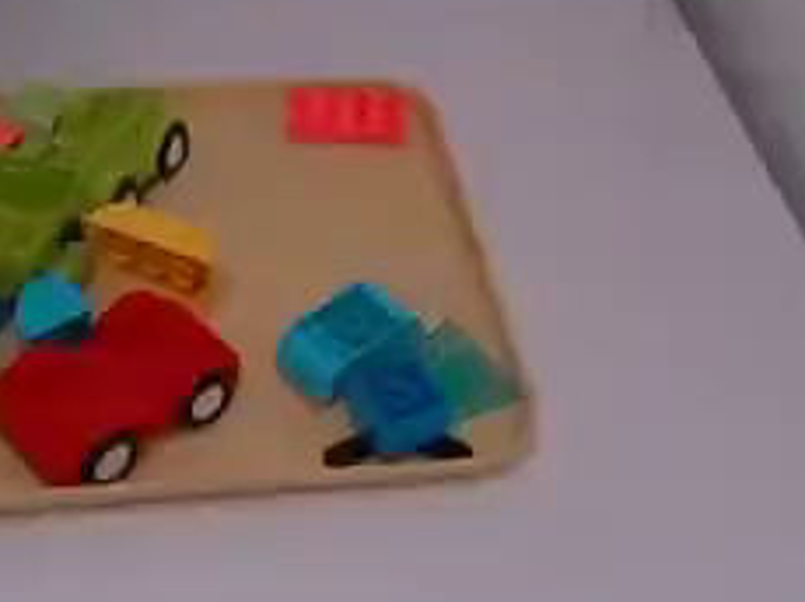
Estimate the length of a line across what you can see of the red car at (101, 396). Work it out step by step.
Actual size: about 9.0 cm
Edge pixels: (19, 451), (205, 327)
Apparent size = sqrt((205 - 19)^2 + (451 - 327)^2) = 224 px
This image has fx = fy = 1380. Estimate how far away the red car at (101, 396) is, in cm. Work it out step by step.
Distance from the camera = focal length * actual size / apparent size = 1380 * 9.0 / 224 = 55.4 cm
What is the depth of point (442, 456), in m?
0.559
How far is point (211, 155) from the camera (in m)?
0.711
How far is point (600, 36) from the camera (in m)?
0.830
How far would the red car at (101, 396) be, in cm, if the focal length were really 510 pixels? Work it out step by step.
Distance from the camera = focal length * actual size / apparent size = 510 * 9.0 / 224 = 20.5 cm
